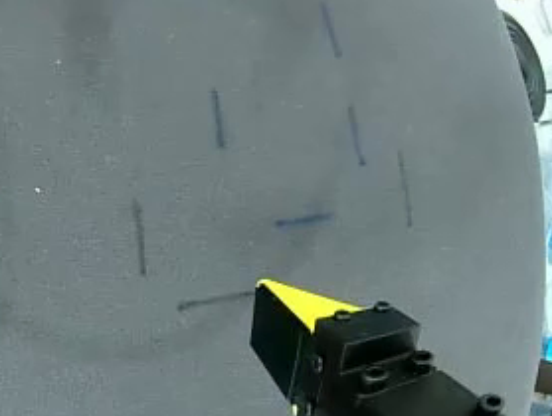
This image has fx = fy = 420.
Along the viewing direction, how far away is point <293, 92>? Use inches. 9.0
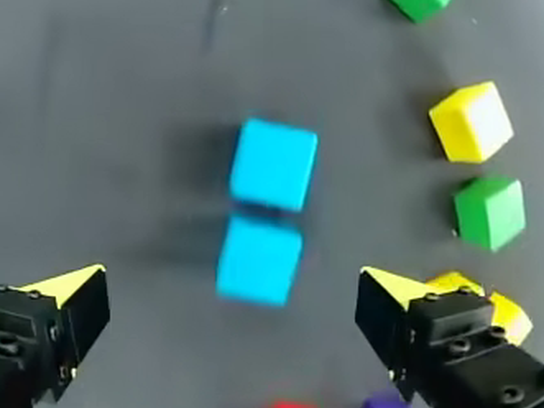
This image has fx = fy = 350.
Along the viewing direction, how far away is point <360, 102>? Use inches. 6.5
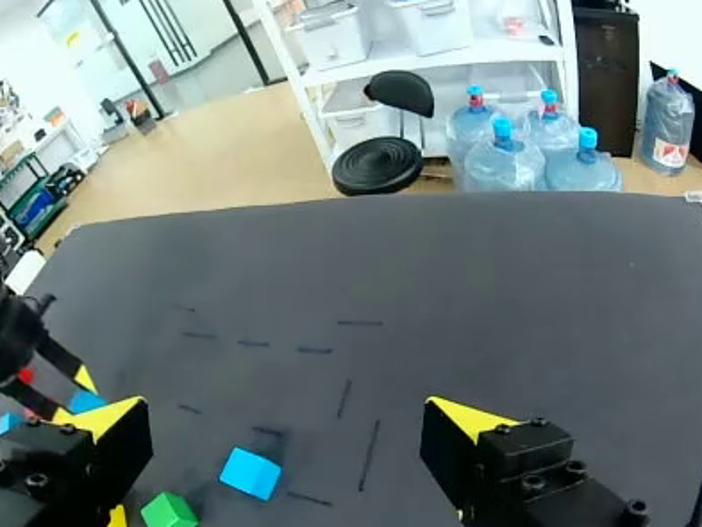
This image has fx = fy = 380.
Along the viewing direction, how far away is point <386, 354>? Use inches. 12.3
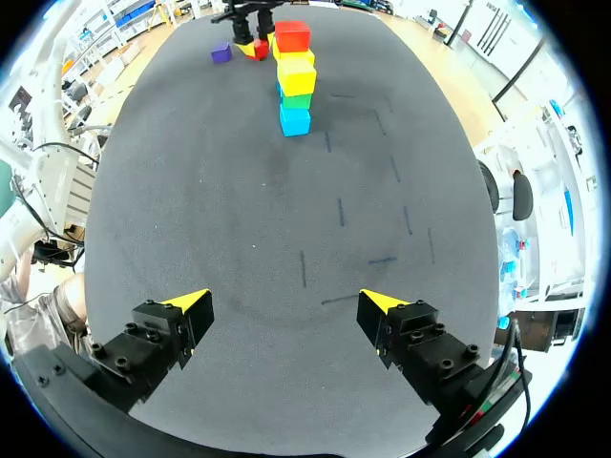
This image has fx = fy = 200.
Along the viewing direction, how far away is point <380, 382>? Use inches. 6.6
